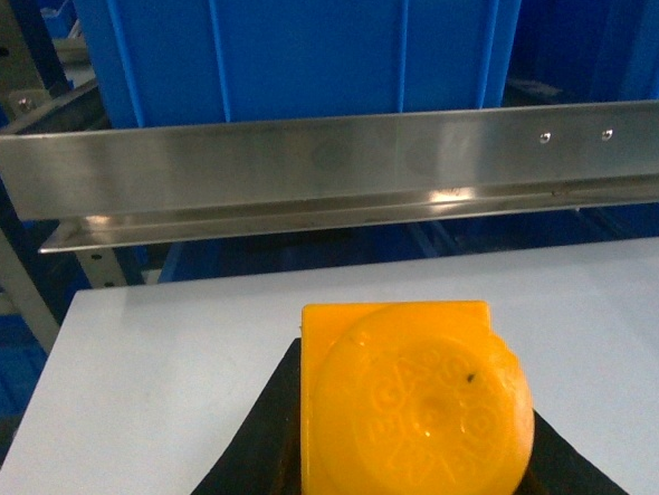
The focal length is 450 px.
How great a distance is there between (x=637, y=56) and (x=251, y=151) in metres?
0.323

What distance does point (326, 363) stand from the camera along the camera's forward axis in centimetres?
6.9

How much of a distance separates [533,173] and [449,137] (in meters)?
0.093

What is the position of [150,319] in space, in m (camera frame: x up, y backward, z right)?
(-0.068, -0.429, -0.170)

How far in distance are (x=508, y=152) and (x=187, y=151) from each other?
26.3cm

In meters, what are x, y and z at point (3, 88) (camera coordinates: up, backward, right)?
(0.148, -0.426, -0.304)

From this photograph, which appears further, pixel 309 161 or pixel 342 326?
pixel 309 161

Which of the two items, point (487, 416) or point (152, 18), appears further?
point (152, 18)

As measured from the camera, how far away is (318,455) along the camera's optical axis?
65 millimetres

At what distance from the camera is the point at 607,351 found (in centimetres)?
39.4

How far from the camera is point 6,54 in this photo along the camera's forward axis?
0.413 m

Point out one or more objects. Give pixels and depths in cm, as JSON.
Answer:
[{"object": "orange-yellow block", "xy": [410, 412], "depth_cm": 6.2}]

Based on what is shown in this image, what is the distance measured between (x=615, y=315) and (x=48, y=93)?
1.923ft

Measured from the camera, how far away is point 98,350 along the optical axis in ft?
1.316

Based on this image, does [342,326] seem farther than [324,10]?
No

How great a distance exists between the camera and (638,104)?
374mm

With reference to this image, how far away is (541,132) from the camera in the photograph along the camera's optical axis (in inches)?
14.79

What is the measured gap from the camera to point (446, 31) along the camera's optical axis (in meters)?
0.330
